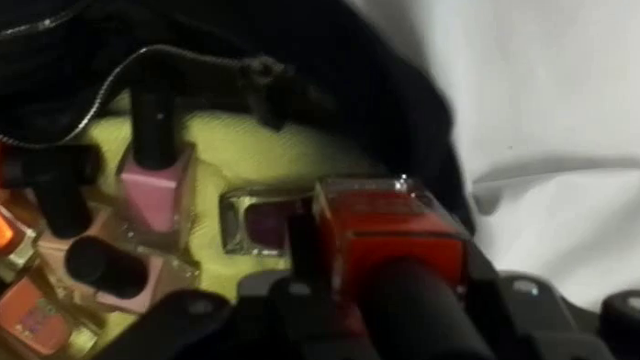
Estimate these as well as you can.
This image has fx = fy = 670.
How far back from the lens is the red nail polish bottle at (395, 220)? I need it in inches. Return JSON.
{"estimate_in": 5.8}
What depth would a depth sensor at the camera report for point (317, 11)? I need it in inches. Return JSON.
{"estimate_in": 7.7}
Of the two, point (601, 111) and point (365, 191), which one is farther back? Return JSON.
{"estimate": "point (601, 111)"}
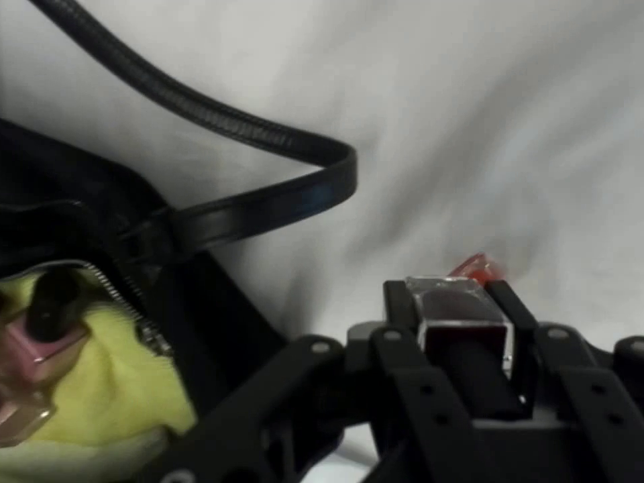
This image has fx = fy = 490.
How far back from the lens is the dark red bottle at (453, 305)? I need it in inches. Return JSON.
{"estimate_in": 5.7}
What depth would a depth sensor at the camera report for the white sheet at (630, 202)? I need it in inches. Return JSON.
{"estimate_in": 9.8}
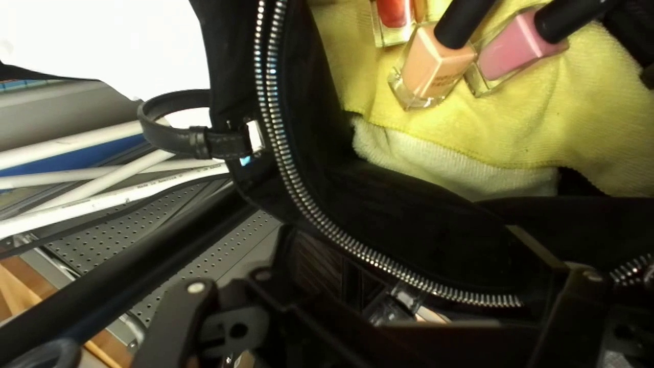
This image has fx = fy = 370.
How far back from the lens is the pink bottle at (516, 48)? I need it in inches. Return JSON.
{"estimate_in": 7.2}
What depth would a depth sensor at the camera report for the peach bottle at (434, 66)? I need it in inches. Return JSON.
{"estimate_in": 7.7}
